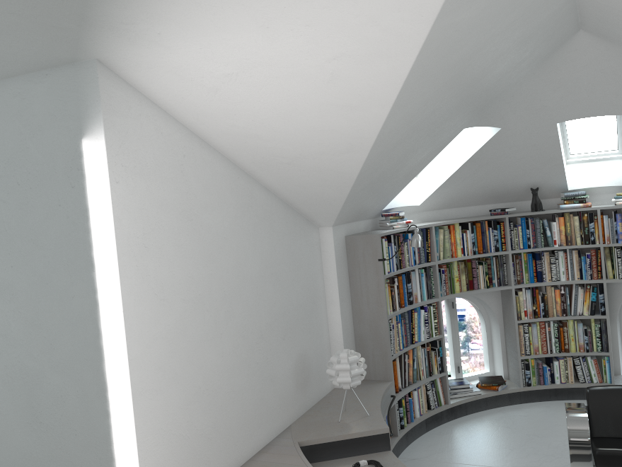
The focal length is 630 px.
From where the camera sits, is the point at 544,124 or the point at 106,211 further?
the point at 544,124

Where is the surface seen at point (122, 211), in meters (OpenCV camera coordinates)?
(-1.02, -0.12, 3.40)

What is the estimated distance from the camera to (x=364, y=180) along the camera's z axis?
4.78 m

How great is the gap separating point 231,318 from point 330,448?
4.17 ft

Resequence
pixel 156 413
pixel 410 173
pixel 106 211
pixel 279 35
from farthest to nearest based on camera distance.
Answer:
pixel 410 173, pixel 156 413, pixel 106 211, pixel 279 35

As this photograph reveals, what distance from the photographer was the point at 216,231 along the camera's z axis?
13.8 ft

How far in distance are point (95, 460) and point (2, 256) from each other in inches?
51.0

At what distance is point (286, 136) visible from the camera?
399 centimetres

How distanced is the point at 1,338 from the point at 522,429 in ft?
15.7

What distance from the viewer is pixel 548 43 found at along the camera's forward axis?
15.0 ft

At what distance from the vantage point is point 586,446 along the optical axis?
4.60 metres

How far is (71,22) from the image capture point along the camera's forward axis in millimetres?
2991

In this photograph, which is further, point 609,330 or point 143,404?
point 609,330

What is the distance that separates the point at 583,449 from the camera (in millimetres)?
4614

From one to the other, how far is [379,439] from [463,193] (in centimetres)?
302

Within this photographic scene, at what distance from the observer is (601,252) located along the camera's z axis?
21.6 feet

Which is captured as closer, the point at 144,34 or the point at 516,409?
the point at 144,34

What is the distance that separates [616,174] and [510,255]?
140 cm

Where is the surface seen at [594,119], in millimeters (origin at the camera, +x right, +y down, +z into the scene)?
(8321, -3340, 18314)

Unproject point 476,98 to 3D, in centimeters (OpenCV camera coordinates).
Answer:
(125, -102, 470)

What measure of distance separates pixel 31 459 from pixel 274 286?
1998 millimetres

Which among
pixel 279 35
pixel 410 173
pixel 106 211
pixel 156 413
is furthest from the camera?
pixel 410 173

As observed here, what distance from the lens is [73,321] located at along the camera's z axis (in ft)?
11.5
